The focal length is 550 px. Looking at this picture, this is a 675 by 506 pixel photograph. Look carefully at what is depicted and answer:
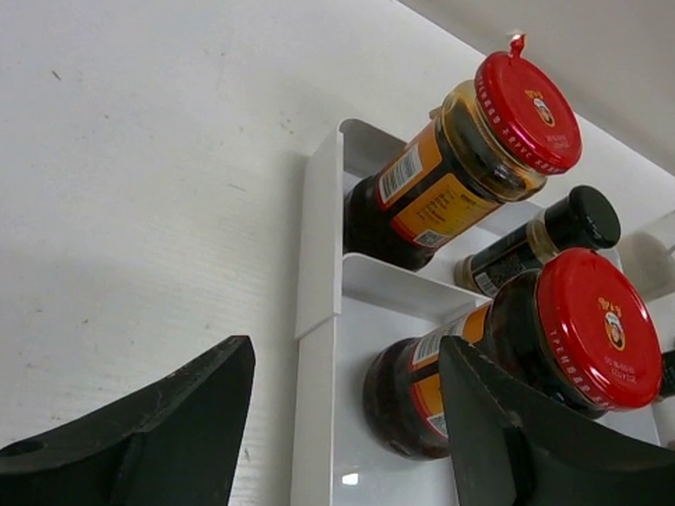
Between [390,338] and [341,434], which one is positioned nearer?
[341,434]

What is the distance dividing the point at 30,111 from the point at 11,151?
0.085ft

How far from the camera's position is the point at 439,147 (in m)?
0.269

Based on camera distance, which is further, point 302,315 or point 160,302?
point 302,315

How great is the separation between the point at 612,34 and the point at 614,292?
465mm

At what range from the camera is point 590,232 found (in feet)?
0.985

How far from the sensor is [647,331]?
0.705 feet

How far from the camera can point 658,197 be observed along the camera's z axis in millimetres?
653

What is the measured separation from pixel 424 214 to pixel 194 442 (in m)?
0.209

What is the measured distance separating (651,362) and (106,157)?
0.883 feet

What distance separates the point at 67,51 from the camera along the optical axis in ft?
0.987

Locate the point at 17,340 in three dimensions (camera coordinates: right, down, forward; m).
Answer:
(-0.130, 0.036, 0.224)

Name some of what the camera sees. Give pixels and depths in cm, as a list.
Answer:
- red-capped bottles [484, 140]: 24.9 cm

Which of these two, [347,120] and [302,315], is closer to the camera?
[302,315]

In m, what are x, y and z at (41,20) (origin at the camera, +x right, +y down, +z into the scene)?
(-0.156, -0.123, 0.301)

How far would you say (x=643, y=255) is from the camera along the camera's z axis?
447 mm

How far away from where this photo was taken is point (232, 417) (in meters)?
0.130

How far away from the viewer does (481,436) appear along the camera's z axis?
95 mm
